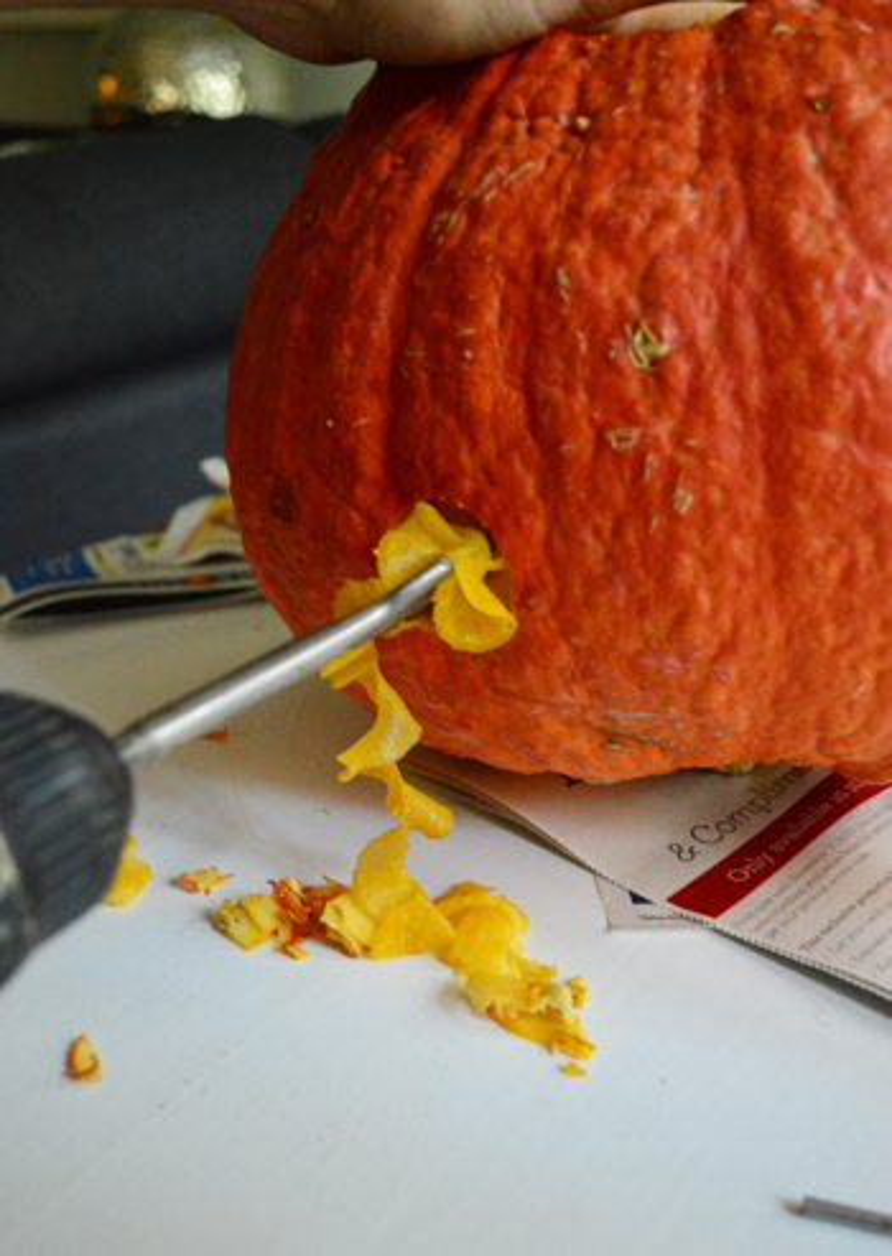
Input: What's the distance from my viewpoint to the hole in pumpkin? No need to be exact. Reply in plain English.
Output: 49 centimeters, roughly.
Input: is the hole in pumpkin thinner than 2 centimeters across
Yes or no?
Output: No
